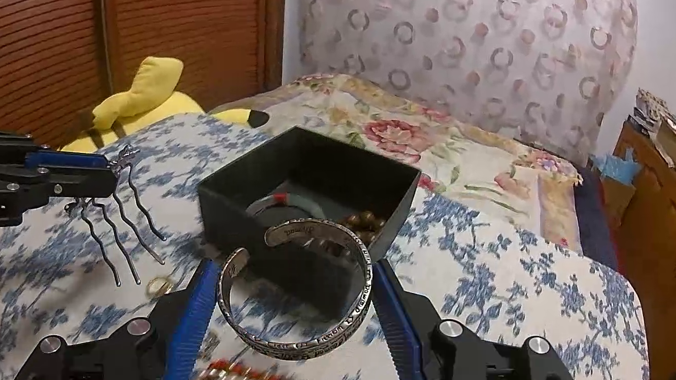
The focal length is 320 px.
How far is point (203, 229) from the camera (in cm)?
26.4
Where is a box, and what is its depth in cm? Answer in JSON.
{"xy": [349, 179], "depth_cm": 28.6}
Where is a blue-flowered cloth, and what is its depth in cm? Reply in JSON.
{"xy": [34, 279], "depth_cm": 19.6}
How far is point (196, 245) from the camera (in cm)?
24.9
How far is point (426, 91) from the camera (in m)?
1.89
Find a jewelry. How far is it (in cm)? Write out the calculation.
Position in the image: (294, 200)
Opposite edges: (251, 203), (320, 206)
Size in pixels = sqrt((320 - 251)**2 + (206 - 203)**2) = 69 px
Actual size ~ 6.1 cm
Depth = focal length * actual size / size in pixels = 320 * 6.1 / 69 = 28.3 cm
